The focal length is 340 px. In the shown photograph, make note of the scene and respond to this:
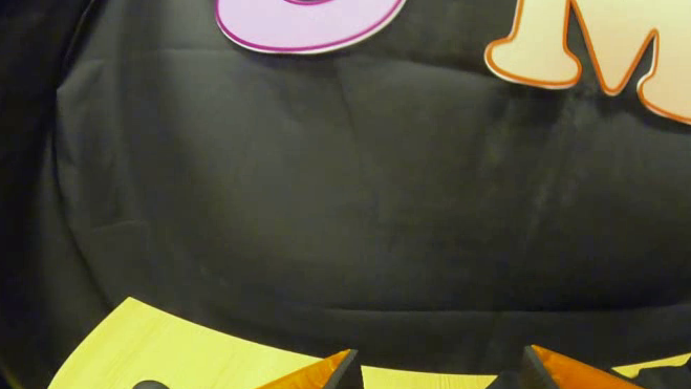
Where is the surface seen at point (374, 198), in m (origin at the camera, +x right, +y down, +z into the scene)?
(0.033, 0.006, 0.381)

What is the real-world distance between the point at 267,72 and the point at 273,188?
15.6 centimetres

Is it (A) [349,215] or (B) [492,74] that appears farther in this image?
(A) [349,215]

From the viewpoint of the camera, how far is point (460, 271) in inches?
15.47

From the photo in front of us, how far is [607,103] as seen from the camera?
0.27 m

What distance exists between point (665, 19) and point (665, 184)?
0.25 m

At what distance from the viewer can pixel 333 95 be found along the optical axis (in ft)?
1.14

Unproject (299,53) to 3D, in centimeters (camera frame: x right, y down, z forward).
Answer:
(-6.1, -17.4, 33.9)

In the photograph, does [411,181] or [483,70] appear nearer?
[483,70]

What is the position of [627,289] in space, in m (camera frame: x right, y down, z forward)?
(0.408, 0.170, 0.343)

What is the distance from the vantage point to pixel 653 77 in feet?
0.78

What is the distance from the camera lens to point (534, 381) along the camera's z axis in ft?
0.31

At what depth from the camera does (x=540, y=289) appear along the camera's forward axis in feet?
1.25

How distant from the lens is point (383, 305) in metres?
0.43

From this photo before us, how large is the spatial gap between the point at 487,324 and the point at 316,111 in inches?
15.83

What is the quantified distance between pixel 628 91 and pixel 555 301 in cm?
34.5

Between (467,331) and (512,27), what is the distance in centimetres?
46.1

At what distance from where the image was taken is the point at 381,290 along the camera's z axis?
42.4 cm

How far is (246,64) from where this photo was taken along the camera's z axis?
36.1 cm

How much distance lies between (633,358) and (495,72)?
0.63 metres
